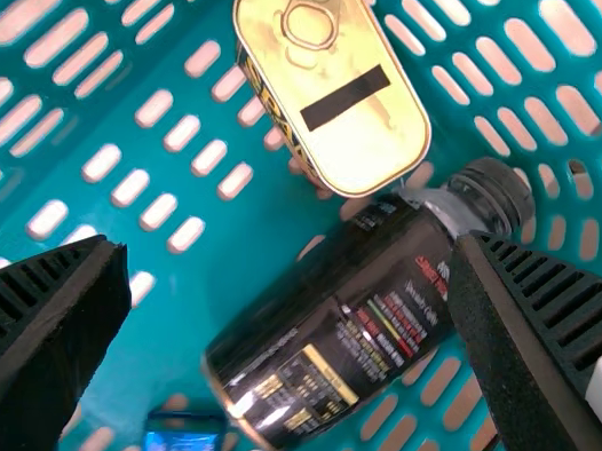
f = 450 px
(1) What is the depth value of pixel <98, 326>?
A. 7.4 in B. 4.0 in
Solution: B
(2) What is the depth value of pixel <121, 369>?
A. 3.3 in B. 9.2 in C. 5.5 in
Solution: B
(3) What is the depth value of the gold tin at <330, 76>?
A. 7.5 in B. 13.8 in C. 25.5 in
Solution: A
